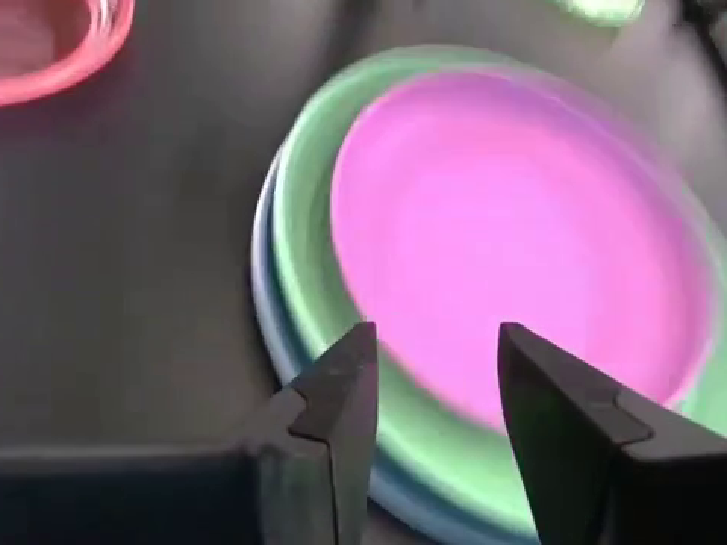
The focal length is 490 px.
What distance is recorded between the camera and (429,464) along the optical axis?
0.169 meters

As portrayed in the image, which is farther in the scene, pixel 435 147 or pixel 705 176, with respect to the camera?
pixel 705 176

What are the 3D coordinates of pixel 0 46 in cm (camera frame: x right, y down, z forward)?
(-16.6, -10.4, 23.3)

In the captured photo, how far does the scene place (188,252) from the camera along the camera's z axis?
21.5 centimetres

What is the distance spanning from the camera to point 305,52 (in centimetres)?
29.9

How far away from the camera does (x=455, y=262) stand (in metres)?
0.236

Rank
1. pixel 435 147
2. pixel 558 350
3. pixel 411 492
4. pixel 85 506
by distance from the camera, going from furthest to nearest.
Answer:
pixel 435 147, pixel 411 492, pixel 558 350, pixel 85 506

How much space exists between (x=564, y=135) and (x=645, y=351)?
0.137 m

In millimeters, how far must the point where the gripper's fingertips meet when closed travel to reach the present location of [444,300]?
116

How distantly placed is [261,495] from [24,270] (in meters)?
0.197

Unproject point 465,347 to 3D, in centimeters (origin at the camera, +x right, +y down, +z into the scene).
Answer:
(4.5, 3.3, 21.2)

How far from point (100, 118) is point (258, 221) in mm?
89

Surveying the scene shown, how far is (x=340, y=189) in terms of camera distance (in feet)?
0.710

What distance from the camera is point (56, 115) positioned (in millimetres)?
227

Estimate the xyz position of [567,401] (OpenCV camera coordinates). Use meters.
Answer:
(0.030, 0.019, 0.071)

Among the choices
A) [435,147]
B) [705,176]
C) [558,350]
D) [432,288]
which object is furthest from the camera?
[705,176]

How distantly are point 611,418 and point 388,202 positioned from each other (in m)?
0.183

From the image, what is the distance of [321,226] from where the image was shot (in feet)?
0.693

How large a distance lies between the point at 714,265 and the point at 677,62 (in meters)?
0.313

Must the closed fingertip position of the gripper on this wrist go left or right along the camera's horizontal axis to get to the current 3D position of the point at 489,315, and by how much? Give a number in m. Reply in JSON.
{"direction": "right", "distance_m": 0.043}

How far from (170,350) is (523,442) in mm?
147

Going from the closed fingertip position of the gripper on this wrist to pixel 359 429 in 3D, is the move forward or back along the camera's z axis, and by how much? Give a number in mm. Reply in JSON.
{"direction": "back", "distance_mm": 32}

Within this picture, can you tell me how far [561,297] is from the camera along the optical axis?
0.246 metres

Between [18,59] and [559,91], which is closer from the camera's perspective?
[18,59]

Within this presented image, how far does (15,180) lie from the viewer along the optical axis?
0.206 metres

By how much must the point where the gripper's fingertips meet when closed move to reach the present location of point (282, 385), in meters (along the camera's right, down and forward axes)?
(-0.049, 0.027, 0.092)

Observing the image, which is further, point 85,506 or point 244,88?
point 244,88
